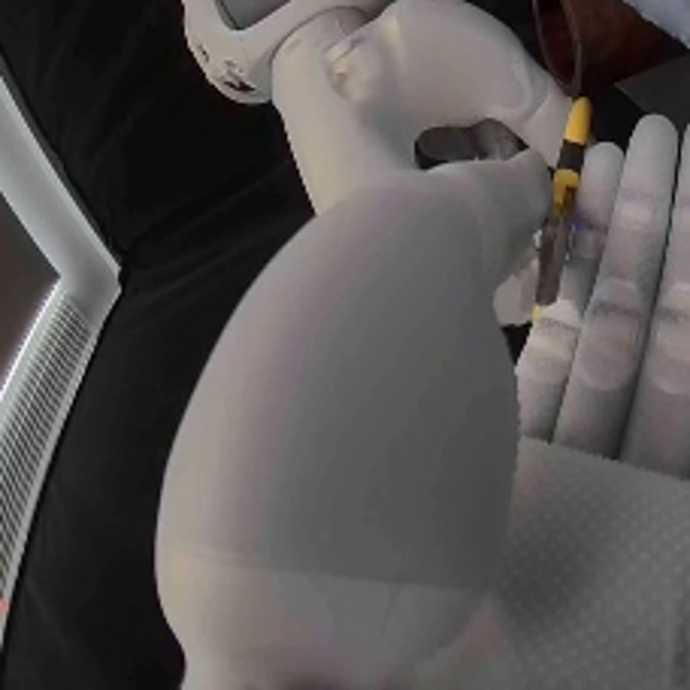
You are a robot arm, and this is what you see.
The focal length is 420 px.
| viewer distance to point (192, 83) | 103 centimeters |
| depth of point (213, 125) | 112 centimeters |
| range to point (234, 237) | 125 centimeters |
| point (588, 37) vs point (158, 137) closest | Point (588, 37) |
